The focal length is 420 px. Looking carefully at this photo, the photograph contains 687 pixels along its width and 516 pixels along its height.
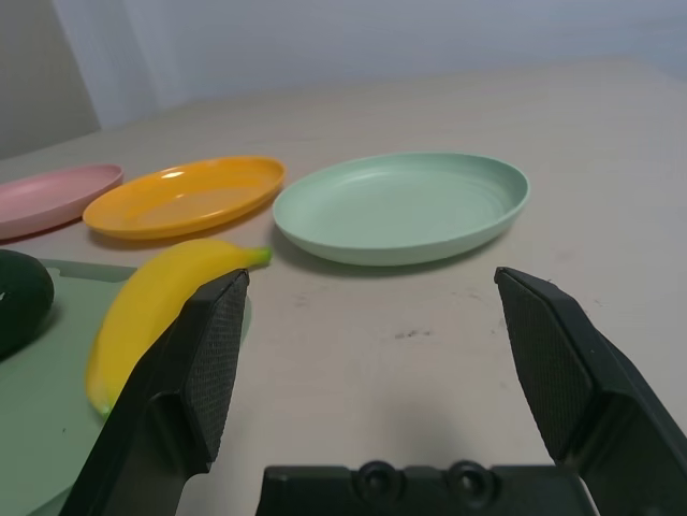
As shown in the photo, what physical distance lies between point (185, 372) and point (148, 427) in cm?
1.2

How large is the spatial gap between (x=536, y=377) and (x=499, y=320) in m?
0.12

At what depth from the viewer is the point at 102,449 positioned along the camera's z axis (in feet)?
0.23

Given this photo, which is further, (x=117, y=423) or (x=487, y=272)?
(x=487, y=272)

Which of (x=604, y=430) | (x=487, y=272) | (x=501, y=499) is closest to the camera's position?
(x=501, y=499)

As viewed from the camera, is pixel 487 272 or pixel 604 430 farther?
pixel 487 272

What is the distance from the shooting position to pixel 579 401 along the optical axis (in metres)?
0.08

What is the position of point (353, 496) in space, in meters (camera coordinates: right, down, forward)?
(0.002, 0.034, 0.060)

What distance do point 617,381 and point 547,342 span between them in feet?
0.06

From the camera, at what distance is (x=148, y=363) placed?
0.09 metres

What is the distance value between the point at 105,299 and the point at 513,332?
284 mm

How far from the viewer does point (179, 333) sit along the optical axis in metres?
0.09

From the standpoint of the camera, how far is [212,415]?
0.305 ft

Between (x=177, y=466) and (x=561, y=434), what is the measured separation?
0.08 meters

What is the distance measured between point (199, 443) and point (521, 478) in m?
0.06

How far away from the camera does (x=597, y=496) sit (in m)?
0.08

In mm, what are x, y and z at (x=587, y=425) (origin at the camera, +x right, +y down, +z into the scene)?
(49, 33, 82)

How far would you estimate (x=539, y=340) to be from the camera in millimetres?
100

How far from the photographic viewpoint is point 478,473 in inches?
2.42

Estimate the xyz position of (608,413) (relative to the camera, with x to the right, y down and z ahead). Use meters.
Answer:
(0.051, 0.029, 0.079)

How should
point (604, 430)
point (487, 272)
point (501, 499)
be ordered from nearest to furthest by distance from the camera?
point (501, 499)
point (604, 430)
point (487, 272)

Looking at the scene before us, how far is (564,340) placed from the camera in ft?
0.29
